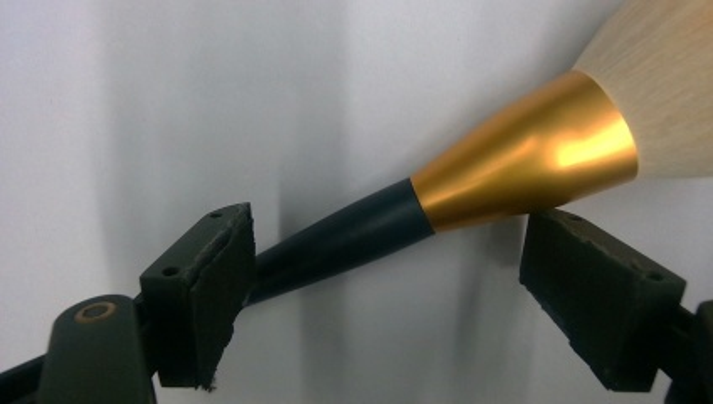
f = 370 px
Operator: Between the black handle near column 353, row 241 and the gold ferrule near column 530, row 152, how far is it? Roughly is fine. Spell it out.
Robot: Four centimetres.
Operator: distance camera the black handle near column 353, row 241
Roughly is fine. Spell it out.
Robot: Nine centimetres.
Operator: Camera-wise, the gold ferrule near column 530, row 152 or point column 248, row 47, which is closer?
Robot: The gold ferrule near column 530, row 152.
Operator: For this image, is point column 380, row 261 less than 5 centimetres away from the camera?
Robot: Nope.
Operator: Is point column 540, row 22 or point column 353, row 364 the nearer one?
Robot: Point column 540, row 22.
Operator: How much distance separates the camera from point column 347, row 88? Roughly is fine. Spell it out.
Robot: Eleven centimetres.
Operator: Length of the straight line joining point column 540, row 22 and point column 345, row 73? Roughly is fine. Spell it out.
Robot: Five centimetres.
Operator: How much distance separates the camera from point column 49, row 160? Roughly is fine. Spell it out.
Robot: Twelve centimetres.
